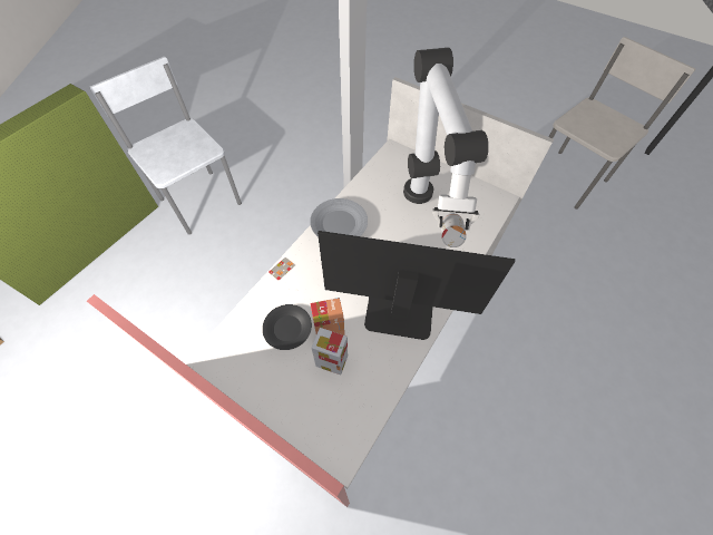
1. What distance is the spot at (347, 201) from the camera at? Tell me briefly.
159 cm.
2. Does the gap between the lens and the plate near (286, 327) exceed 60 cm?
Yep.
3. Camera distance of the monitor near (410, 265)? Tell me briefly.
109 cm, roughly.
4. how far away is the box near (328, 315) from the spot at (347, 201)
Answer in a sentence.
That's roughly 59 cm.
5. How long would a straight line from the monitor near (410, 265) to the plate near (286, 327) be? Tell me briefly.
Somewhere around 49 cm.
